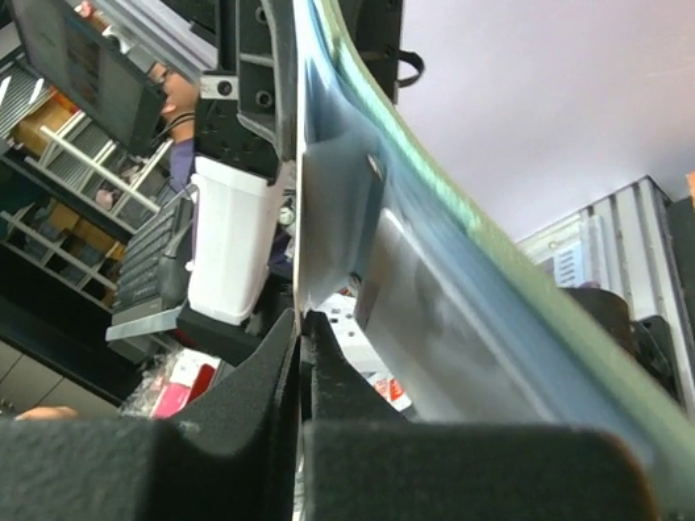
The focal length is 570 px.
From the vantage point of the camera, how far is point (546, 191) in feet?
2.392

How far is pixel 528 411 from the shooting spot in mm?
97

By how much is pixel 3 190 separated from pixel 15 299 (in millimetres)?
849

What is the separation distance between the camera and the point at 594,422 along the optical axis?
0.088 meters

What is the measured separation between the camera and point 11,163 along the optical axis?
3.999 meters

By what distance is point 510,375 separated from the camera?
0.319 ft

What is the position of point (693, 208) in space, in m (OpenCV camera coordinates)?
(0.376, -0.057, 0.625)

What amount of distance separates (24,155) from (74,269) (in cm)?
90.9

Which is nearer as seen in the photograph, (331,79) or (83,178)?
(331,79)

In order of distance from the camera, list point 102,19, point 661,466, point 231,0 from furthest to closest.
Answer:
1. point 102,19
2. point 231,0
3. point 661,466

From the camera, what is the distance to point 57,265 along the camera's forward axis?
423.7 cm

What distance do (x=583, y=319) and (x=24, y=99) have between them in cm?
480.5

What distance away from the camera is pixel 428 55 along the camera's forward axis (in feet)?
2.086

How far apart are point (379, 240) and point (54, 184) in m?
4.556

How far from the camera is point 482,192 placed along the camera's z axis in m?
0.755

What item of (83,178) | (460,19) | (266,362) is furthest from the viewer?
(83,178)

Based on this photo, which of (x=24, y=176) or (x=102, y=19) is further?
(x=24, y=176)

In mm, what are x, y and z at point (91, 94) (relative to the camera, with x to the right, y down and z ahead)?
(-328, -213, 707)

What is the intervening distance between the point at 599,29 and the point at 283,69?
525mm

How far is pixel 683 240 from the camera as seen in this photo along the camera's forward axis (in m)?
0.602

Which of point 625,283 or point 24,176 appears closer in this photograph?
point 625,283

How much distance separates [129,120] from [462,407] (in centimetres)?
68.5

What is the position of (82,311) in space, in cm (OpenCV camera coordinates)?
(-200.1, 38.2, 420.1)
